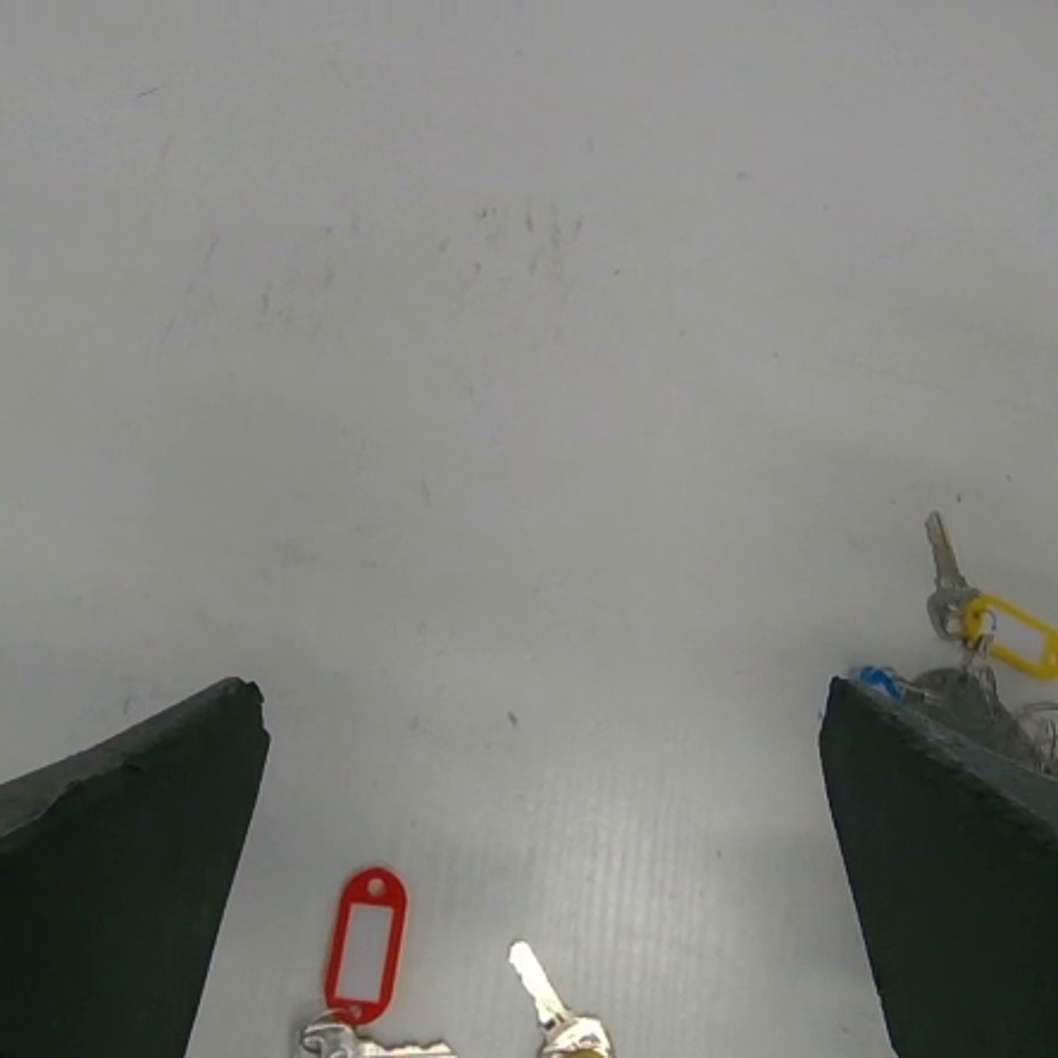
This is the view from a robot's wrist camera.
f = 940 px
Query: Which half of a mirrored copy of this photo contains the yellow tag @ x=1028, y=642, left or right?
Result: left
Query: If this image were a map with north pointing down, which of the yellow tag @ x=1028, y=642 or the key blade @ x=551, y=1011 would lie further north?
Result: the key blade
